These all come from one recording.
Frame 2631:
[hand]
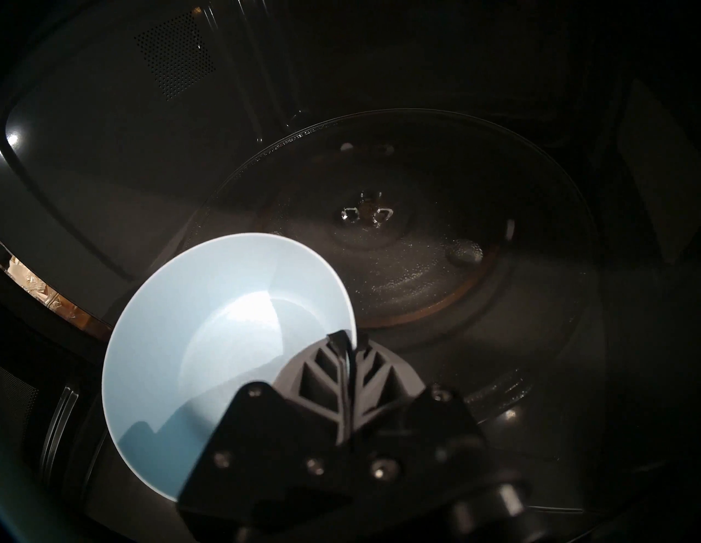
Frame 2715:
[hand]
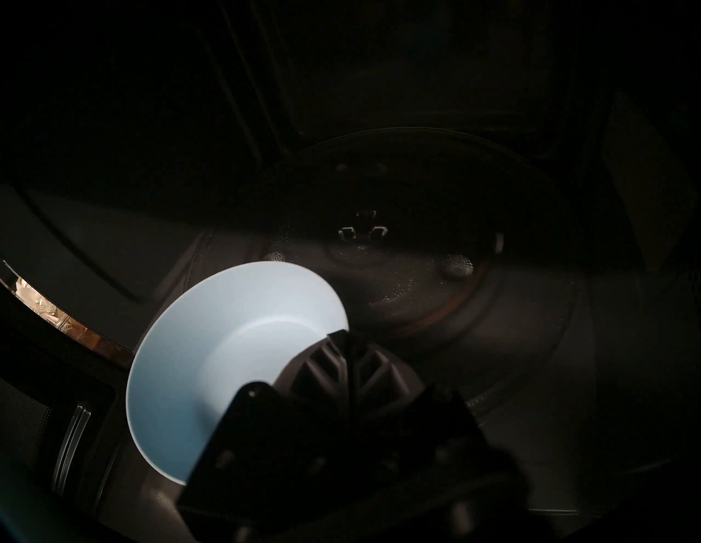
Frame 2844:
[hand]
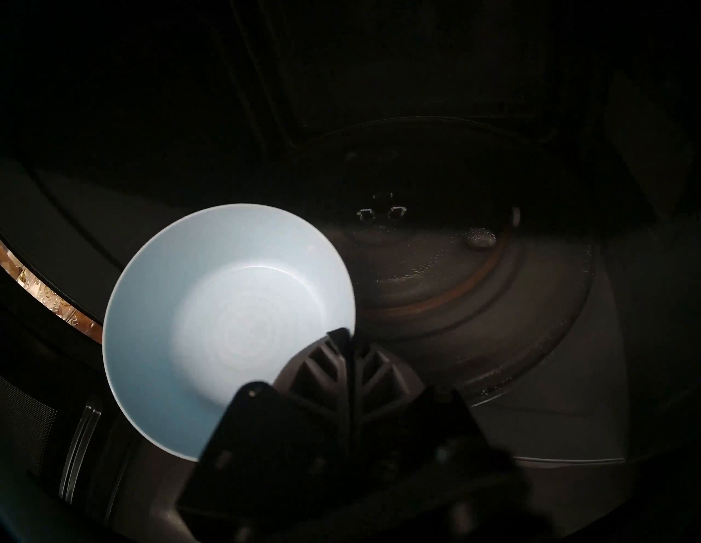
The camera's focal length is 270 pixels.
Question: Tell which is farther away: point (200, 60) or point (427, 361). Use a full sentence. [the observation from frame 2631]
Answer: For point (200, 60) versus point (427, 361), the deeper object is point (200, 60).

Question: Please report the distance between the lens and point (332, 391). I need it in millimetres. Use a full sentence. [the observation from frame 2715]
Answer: From the lens, point (332, 391) is about 80 millimetres away.

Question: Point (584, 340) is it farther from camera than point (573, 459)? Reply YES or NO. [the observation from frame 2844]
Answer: YES

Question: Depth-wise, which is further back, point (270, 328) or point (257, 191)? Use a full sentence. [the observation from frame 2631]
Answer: Between point (257, 191) and point (270, 328), the one that lies farther from the camera is point (257, 191).

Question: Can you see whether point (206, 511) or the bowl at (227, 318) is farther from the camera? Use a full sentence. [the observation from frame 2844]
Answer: Given point (206, 511) and the bowl at (227, 318), the farther one from the lens is the bowl at (227, 318).

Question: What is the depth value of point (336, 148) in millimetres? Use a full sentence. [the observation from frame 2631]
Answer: The range from the camera to point (336, 148) is 288 millimetres.

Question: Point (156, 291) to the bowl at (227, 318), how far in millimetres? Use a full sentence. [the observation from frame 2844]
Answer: The estimated distance from the bowl at (227, 318) to point (156, 291) is 42 millimetres.

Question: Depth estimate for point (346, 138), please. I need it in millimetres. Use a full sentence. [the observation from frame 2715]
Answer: Point (346, 138) lies at roughly 335 millimetres from the camera.

